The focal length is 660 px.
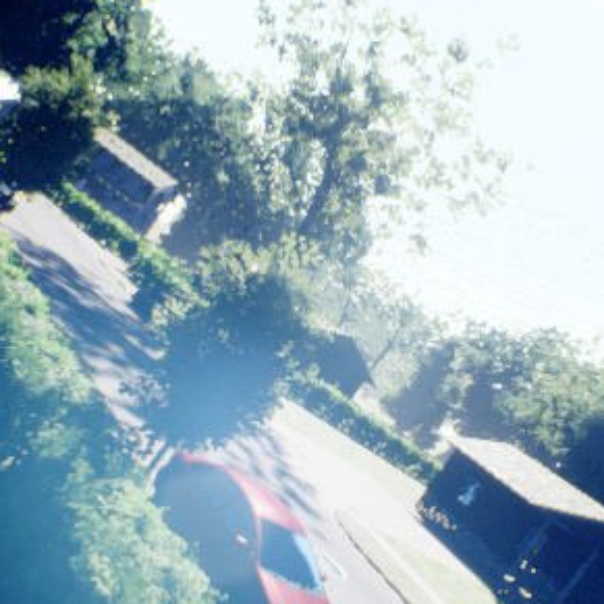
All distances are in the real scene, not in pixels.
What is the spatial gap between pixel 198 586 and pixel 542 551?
31830 mm

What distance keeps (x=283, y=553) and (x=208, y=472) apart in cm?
217

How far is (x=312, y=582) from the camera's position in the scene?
10326mm

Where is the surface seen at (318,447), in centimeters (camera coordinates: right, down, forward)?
(95, 791, 3463)

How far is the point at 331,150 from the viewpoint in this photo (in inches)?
1585

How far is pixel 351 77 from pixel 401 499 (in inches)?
1001

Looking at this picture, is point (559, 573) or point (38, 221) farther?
point (38, 221)

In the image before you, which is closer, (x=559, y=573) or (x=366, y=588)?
(x=366, y=588)

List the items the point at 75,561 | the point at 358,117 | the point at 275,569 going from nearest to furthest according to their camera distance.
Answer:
1. the point at 75,561
2. the point at 275,569
3. the point at 358,117

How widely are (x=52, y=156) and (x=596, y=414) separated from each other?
52997mm

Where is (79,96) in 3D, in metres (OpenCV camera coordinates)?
(-8.37, -7.58, 26.61)

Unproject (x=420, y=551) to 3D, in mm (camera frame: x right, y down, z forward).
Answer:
(4992, 10539, 26629)

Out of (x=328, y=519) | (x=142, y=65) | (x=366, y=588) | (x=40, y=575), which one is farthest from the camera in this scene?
(x=142, y=65)

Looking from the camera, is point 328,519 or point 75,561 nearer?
point 75,561

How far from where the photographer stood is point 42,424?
25.8ft

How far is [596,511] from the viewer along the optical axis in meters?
36.0

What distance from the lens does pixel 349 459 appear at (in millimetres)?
38735

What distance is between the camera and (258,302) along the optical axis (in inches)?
448

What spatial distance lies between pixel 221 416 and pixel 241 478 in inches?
55.1

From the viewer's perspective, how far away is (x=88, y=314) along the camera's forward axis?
2553 centimetres

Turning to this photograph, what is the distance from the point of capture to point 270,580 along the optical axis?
9.45 m

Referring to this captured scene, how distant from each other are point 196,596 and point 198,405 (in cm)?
523

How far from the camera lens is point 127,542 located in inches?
240
